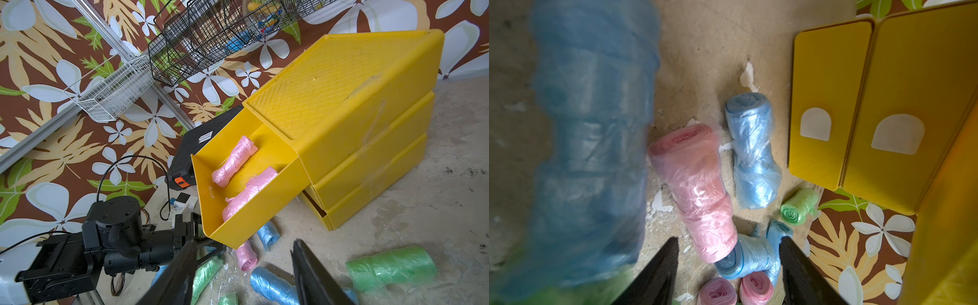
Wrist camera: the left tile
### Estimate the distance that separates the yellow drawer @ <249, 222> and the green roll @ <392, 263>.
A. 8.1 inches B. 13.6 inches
A.

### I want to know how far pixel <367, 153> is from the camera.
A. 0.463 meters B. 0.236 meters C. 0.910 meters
B.

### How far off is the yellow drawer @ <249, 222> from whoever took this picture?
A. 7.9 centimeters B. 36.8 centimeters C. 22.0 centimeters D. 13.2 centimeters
C.

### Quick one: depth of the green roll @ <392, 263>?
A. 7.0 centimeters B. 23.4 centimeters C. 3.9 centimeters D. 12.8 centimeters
B.

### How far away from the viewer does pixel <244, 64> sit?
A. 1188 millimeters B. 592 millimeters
B.

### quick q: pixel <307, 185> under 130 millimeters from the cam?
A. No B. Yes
A.

